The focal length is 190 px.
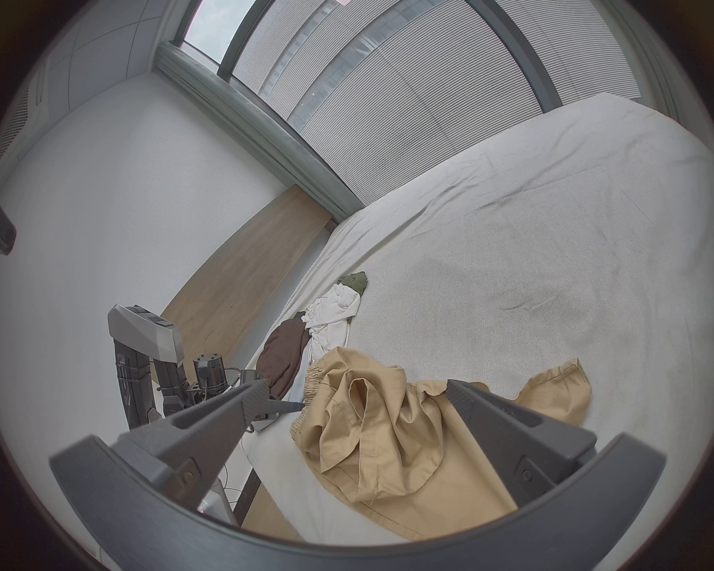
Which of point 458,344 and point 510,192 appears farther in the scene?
point 510,192

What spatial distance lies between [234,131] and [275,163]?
17.63 inches

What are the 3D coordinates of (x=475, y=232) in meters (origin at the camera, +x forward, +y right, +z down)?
(0.380, 0.267, -0.120)

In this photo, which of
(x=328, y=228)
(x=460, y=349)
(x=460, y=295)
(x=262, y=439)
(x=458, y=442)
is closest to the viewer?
(x=458, y=442)

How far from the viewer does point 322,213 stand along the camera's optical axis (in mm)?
1417

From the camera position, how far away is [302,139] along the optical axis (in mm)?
1171

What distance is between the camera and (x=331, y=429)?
0.217 metres

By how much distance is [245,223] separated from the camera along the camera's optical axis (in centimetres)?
102.2

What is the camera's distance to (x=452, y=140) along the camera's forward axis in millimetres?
877

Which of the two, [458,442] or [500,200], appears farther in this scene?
[500,200]

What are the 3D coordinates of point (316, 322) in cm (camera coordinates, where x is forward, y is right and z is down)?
(53.0, -11.2, 10.2)

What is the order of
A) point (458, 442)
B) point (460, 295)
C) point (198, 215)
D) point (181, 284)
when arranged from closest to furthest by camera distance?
point (458, 442) < point (460, 295) < point (181, 284) < point (198, 215)

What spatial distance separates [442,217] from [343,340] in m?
0.441

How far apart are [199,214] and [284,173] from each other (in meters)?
0.678

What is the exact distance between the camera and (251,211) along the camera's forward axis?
1.131 m

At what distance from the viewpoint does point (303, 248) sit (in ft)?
4.047

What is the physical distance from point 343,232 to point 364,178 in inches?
17.87

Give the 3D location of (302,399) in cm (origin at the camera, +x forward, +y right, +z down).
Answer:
(42.6, -13.3, 27.8)

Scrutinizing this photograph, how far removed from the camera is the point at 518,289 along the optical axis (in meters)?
0.238

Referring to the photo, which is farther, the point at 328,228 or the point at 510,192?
the point at 328,228

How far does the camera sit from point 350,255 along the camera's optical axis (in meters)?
0.839

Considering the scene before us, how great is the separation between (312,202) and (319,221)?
0.552ft

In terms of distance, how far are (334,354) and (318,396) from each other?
0.331 feet
